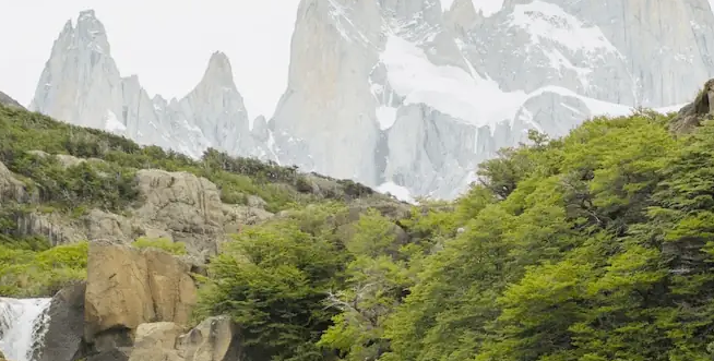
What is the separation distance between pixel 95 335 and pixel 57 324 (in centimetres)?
182

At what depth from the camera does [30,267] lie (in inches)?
2309

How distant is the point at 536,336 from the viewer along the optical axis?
86.7 feet

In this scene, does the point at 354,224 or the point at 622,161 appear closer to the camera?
the point at 622,161

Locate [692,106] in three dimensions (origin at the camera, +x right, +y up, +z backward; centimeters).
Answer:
(1081, 239, -3679)

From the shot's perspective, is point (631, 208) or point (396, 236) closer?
point (631, 208)

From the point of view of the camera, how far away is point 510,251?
2935cm

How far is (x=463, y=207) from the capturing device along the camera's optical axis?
37.1 meters

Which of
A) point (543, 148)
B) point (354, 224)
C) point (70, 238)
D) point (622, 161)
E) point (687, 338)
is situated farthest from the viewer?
point (70, 238)

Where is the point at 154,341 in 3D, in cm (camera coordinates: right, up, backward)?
(-738, -589, -4218)

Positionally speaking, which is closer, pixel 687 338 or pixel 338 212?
pixel 687 338

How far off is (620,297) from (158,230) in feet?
174

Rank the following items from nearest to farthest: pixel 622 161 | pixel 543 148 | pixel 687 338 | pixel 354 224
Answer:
pixel 687 338 → pixel 622 161 → pixel 543 148 → pixel 354 224

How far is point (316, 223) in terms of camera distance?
1910 inches

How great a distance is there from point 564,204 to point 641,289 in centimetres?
443

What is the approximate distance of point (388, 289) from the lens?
37.3 meters

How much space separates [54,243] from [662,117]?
4655cm

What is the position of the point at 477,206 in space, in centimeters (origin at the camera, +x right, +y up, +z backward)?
(388, -84, -3693)

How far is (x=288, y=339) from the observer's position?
1686 inches

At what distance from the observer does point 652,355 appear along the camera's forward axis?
81.0 ft

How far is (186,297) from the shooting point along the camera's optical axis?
4816 centimetres

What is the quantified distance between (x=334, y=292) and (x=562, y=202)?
15.9 meters

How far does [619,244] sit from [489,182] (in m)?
13.5
